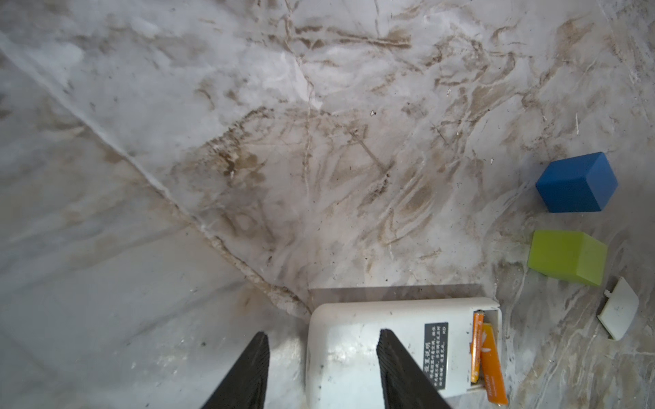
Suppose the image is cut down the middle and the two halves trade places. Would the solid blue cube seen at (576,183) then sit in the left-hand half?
yes

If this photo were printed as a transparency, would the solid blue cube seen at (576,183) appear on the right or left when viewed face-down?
left

